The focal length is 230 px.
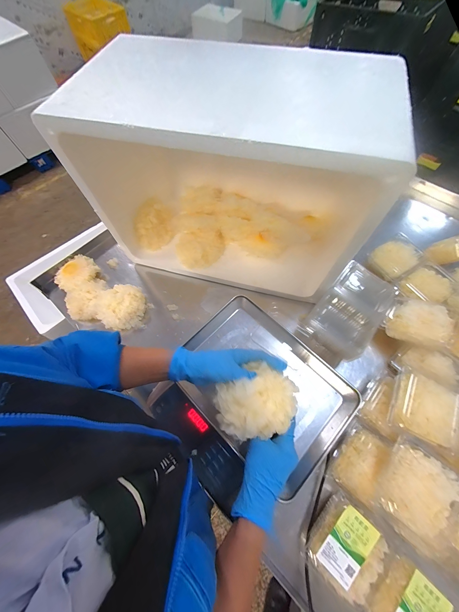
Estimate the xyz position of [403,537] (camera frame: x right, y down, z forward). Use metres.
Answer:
(0.301, 0.403, 0.403)

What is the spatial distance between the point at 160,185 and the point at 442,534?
0.953 m

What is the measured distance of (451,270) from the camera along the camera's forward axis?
24.79 inches

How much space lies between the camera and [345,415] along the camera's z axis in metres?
0.428

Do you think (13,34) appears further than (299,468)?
Yes

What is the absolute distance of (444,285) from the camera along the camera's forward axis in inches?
22.79

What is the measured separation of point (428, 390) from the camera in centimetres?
43.6

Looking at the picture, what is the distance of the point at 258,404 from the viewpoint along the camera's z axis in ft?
1.145

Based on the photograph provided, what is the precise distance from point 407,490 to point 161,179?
0.879 m

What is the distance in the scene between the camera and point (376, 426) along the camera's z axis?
0.482m

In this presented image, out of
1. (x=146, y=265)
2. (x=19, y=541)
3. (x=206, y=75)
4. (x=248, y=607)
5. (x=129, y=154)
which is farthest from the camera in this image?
(x=146, y=265)

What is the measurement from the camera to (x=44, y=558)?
6.21 inches

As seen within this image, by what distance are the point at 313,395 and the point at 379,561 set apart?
0.883 ft

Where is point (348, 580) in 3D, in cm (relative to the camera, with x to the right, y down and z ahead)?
(19.1, 43.9, 37.2)

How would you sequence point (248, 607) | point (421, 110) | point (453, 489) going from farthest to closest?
point (421, 110) > point (453, 489) > point (248, 607)

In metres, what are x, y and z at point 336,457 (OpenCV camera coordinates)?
(0.213, 0.303, 0.463)

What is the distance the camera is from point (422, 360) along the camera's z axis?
1.695 ft

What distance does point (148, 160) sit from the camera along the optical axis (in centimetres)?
59.2

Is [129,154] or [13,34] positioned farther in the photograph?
[13,34]

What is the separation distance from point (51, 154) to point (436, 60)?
290.3cm

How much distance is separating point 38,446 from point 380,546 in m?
0.545

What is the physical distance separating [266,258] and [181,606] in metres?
0.634

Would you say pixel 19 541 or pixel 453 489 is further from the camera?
pixel 453 489
